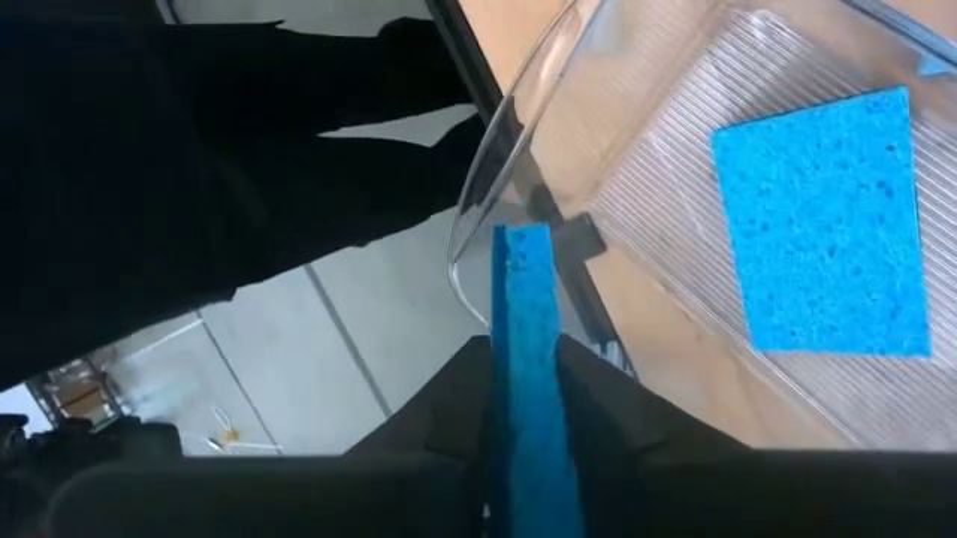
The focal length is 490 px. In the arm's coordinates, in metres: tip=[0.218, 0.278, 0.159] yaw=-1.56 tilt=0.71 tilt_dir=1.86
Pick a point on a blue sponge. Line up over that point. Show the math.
Blue sponge: pixel (522, 322)
Spot straight below the gripper: (720, 178)
Offset right in the image: about 0.003 m
Offset up in the image: about 0.014 m (as if seen from straight overhead; perspective puts the point's pixel below the landing spot)
Image right, in the arm's axes = (cos(yaw), sin(yaw)) = (cos(-1.56), sin(-1.56)) = (0.011, -1.000)
Image up, in the arm's axes = (-sin(yaw), cos(yaw)) = (1.000, 0.011)
Move = offset right * image right + offset up * image up = 0.003 * (0.011, -1.000) + 0.014 * (1.000, 0.011) = (0.014, -0.003) m
New position = tip + move = (0.218, 0.278) + (0.014, -0.003) = (0.232, 0.275) m
Length of the move = sqrt(0.014^2 + (-0.003)^2) = 0.014 m
Lined up before moving (within 0.02 m)? 0.014 < 0.02, so yes
